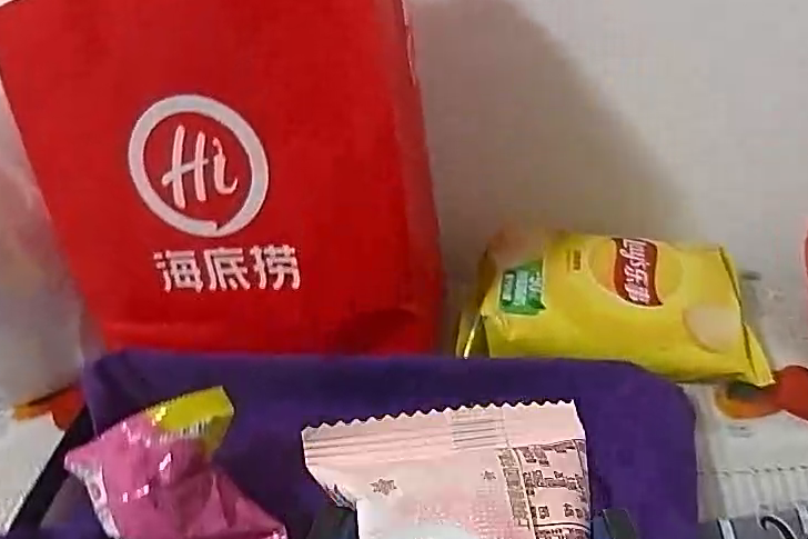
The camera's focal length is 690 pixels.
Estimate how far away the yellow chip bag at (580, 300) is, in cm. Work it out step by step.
Actual span ≈ 16.6 cm
Edge pixels: (478, 289), (744, 318)
Span in the image = √((744 - 478)² + (318 - 289)²) = 268 px
Distance from the camera = focal length · actual span / span in the image = 690 · 16.6 / 268 = 42.7 cm
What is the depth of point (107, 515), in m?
0.287
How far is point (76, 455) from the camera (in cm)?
31.9
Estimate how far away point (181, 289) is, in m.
0.388
